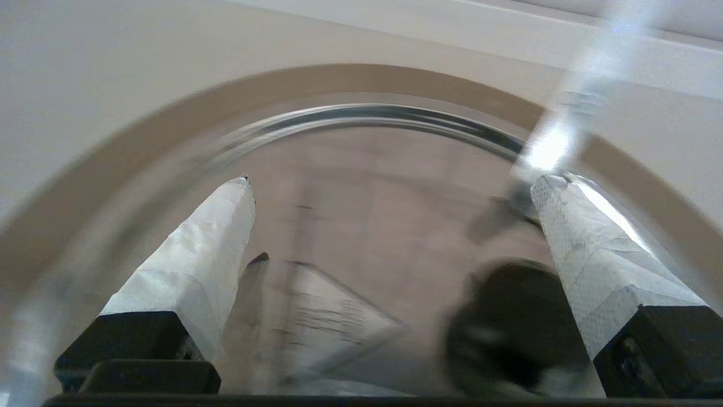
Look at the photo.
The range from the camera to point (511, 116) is 202 mm.
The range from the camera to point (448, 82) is 212 mm.
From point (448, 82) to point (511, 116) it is 41 mm.
